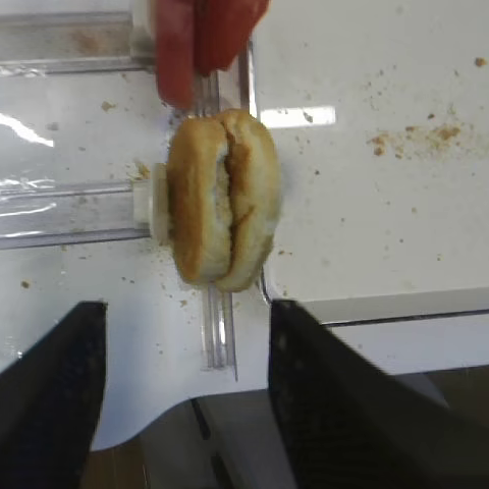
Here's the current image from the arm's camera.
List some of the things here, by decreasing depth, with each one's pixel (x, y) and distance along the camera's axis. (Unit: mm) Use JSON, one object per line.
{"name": "red object", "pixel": [223, 28], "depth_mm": 241}
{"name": "red object", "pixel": [174, 18], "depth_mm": 233}
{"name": "bread bun", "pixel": [198, 179], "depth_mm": 221}
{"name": "bread bun", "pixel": [253, 167], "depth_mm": 210}

